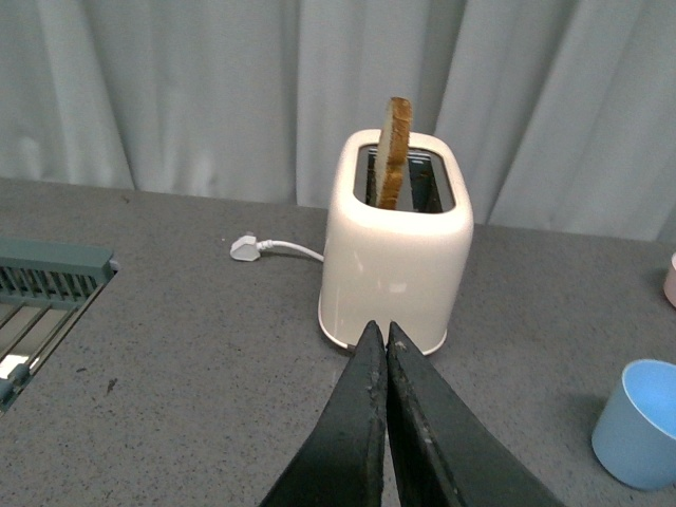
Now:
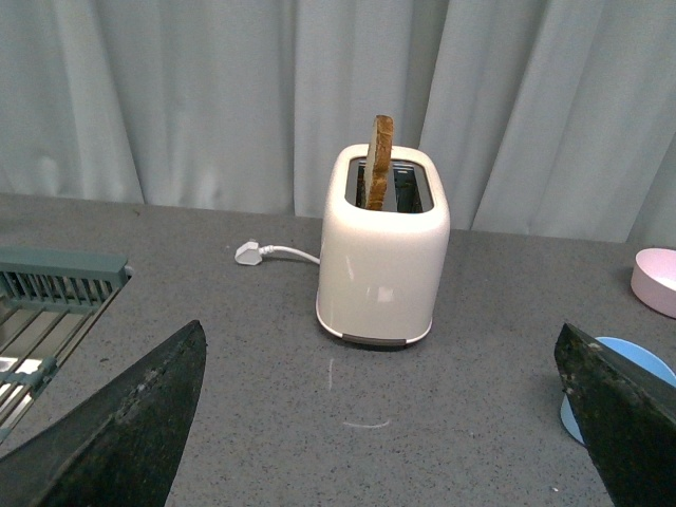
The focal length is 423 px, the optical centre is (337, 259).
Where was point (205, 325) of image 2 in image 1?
[195, 330]
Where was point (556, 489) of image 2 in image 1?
out of view
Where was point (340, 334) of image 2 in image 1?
[345, 344]
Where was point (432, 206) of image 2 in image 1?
[453, 205]
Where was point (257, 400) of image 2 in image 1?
[250, 421]
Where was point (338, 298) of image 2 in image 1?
[343, 306]
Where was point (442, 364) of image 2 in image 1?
[457, 380]
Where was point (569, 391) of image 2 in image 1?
on the gripper
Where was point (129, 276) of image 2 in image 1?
[114, 271]
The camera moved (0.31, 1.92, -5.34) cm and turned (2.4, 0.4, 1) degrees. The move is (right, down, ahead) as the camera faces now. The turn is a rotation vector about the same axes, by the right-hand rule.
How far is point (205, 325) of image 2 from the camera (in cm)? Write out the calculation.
In image 1: (195, 330)
Lens distortion: small
Without the rotation = (195, 330) rotated by (-2.4, -0.4, -1) degrees = (192, 351)
Shift in y = 351 - 325 = 26 px
Pixels from centre = 351 - 259 = 92 px
Depth = (focal length * move down - pixels from centre * move ahead) / shift = (423 * 1.92 - 92 * (-5.34)) / 26 = (812.16 - (-491.28)) / 26 = 1303.44 / 26 = 50.1 cm
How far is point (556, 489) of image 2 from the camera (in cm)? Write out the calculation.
In image 1: out of view, so can't triangulate
Estimated depth ≈ 35.9 cm
